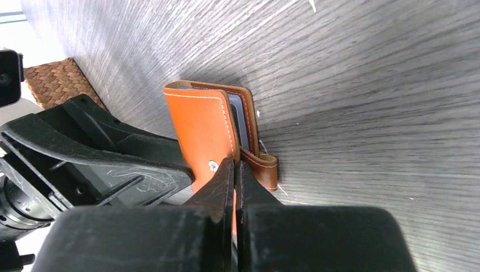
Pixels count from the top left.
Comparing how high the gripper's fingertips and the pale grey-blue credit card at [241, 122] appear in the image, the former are lower.
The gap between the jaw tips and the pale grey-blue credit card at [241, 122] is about 2.7 cm.
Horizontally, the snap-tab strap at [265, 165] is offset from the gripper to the right.
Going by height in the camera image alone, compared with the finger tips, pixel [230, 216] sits lower.
